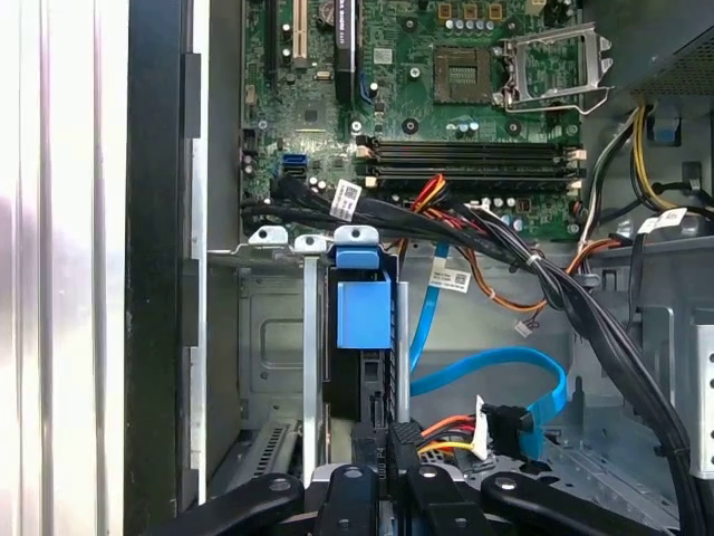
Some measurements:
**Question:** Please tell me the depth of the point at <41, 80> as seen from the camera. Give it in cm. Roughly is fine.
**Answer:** I'd estimate 33 cm.

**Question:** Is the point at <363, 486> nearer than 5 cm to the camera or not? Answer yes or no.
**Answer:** No

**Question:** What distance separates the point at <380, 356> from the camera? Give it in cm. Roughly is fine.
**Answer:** Around 18 cm.

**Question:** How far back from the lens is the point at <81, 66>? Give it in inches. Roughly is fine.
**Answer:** Depth: 13 in.

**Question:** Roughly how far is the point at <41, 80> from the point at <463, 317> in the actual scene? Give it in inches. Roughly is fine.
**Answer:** About 14 in apart.

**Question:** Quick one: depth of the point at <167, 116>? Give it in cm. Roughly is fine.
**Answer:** Its depth is about 16 cm.

